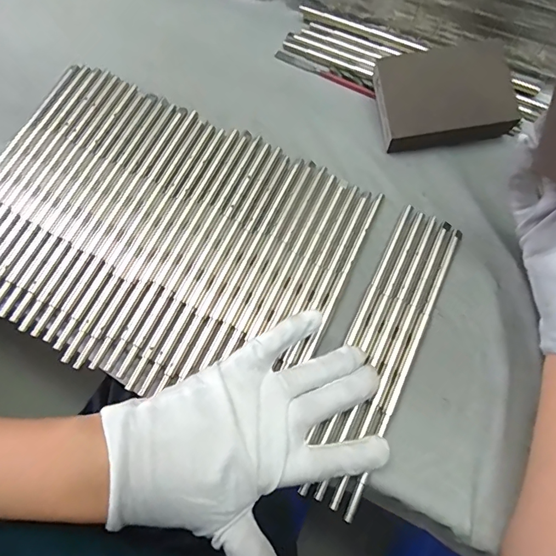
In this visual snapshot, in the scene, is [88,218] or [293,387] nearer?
[293,387]

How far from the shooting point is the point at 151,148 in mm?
359

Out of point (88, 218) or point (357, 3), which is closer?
point (88, 218)

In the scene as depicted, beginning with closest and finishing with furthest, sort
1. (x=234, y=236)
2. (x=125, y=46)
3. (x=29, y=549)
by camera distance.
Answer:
(x=29, y=549) → (x=234, y=236) → (x=125, y=46)

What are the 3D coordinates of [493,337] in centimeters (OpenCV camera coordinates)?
(14.9, 4.1, 30.2)

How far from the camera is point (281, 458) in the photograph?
0.251 meters

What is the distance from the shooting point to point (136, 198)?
0.343m

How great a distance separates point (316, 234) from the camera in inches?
12.97

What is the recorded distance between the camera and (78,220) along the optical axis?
1.109ft

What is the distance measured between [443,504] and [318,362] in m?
0.116

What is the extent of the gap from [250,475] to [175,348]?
0.104 metres

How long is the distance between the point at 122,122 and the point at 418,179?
24.9cm

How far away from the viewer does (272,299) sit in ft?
1.033

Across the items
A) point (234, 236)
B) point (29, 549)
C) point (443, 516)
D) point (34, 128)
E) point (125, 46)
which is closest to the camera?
point (29, 549)

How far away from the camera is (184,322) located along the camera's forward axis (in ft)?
1.020

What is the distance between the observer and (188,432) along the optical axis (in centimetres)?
23.2

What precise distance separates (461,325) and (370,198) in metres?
0.116

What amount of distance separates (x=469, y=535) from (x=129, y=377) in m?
0.241

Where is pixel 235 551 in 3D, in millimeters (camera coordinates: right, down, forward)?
(-23, 148, 237)

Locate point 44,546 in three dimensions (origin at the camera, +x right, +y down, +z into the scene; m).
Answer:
(-0.121, 0.139, 0.226)

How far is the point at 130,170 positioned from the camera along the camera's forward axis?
0.352m

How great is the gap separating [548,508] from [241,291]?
0.223 m
